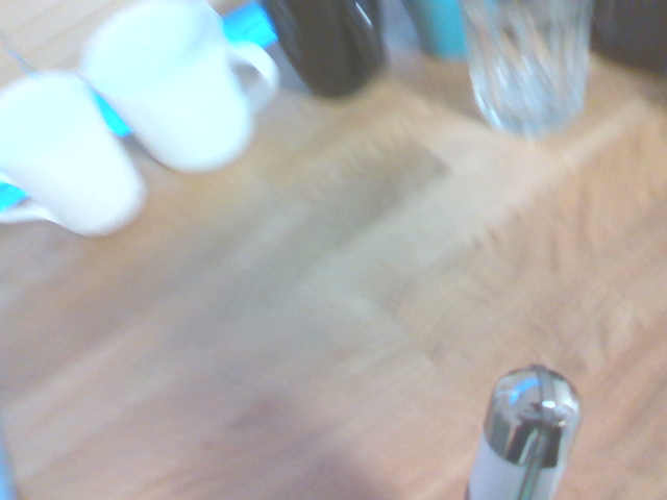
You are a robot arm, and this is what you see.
the spot at (622, 186) distance from lens: 35.9 cm
the spot at (44, 345) observed depth: 39.4 cm
the spot at (603, 175) depth value: 36.6 cm
the spot at (42, 380) camera depth: 37.9 cm
